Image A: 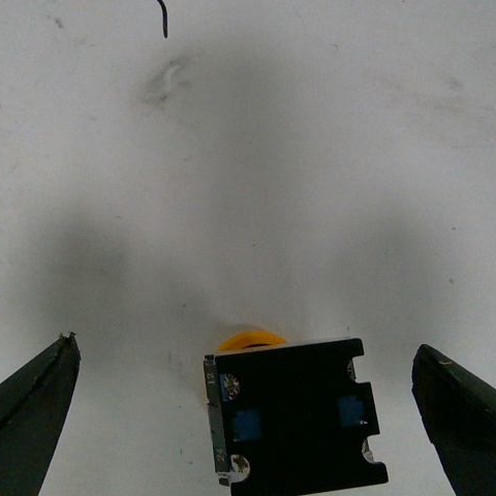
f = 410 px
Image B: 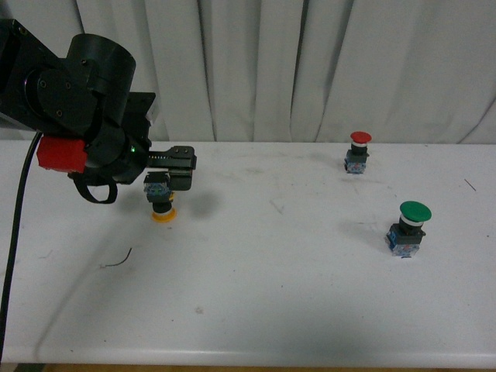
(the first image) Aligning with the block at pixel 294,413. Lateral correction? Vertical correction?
right 1.0 centimeters / down 0.4 centimeters
